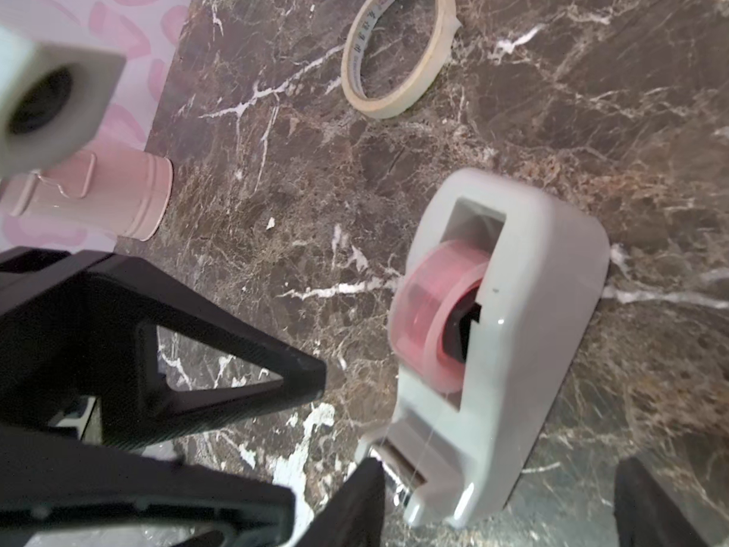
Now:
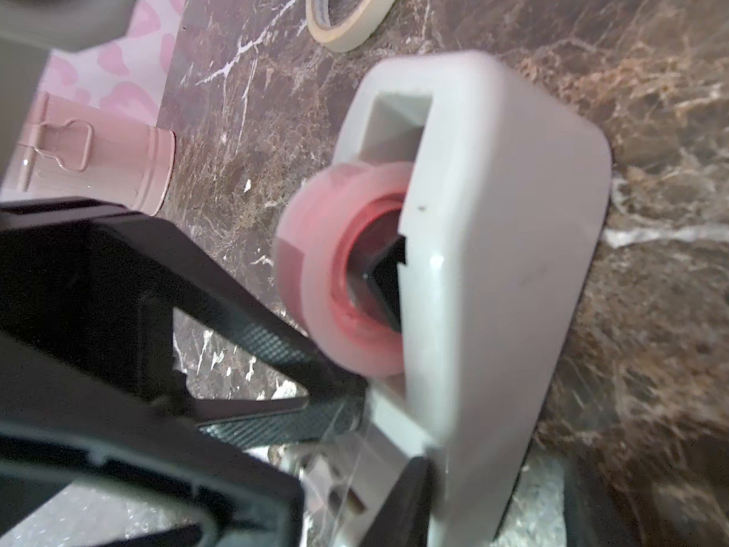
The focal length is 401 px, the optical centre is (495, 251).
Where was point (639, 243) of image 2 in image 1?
[640, 301]
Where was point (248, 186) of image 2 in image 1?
[271, 224]
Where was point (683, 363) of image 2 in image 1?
[672, 385]
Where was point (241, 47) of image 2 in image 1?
[257, 91]
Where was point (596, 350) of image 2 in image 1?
[610, 376]
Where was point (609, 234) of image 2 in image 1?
[618, 294]
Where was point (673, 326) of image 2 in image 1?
[665, 360]
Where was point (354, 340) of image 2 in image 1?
[450, 371]
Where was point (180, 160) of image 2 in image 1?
[180, 188]
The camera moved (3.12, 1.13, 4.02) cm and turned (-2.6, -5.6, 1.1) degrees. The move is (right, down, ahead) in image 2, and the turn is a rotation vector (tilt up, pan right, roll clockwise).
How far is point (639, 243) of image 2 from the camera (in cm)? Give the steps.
Same point in image 1: (640, 301)
Lens distortion: small
Without the rotation = (640, 301) rotated by (2.6, 5.6, -1.1) degrees = (686, 281)
Disparity in x = 686 - 639 = 47 px
Pixels from centre = 686 - 495 = 191 px
Depth = (focal length * move right - pixels from centre * move ahead) / disparity = (401 * 3.12 - 191 * 4.02) / 47 = (1251.12 - 767.82) / 47 = 483.3 / 47 = 10.3 cm
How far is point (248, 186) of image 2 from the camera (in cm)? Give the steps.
Same point in image 1: (271, 224)
Lens distortion: small
Without the rotation = (271, 224) rotated by (2.6, 5.6, -1.1) degrees = (319, 211)
Disparity in x = 319 - 248 = 71 px
Pixels from centre = 319 - 495 = -176 px
Depth = (focal length * move right - pixels from centre * move ahead) / disparity = (401 * 3.12 - (-176) * 4.02) / 71 = (1251.12 - (-707.52)) / 71 = 1958.64 / 71 = 27.6 cm
